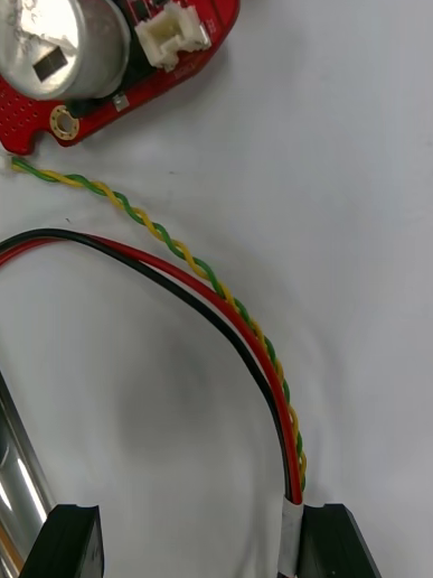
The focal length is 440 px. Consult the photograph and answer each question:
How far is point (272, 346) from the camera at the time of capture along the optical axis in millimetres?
98

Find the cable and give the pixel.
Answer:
[279,393]

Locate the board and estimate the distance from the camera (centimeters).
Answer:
[111,36], 6.4 centimeters

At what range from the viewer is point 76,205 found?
0.298ft

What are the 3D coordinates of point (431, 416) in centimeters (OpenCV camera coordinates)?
(4.9, 2.9, 10.1)

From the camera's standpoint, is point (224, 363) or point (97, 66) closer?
point (97, 66)

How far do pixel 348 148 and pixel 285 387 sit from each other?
0.052m

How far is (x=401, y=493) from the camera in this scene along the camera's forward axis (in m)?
0.109

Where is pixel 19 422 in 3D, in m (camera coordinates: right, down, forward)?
(-0.051, 0.035, 0.111)

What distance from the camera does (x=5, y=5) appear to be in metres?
0.058

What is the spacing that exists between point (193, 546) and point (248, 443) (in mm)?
39

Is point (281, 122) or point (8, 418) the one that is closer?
point (281, 122)

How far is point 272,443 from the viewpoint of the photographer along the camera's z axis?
0.106 meters

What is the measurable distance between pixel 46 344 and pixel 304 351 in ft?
0.196

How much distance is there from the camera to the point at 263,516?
0.375 feet

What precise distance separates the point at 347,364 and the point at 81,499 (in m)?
0.080

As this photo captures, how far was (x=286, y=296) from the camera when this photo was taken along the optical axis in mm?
94

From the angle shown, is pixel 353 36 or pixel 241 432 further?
pixel 241 432

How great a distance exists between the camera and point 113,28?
0.211 feet
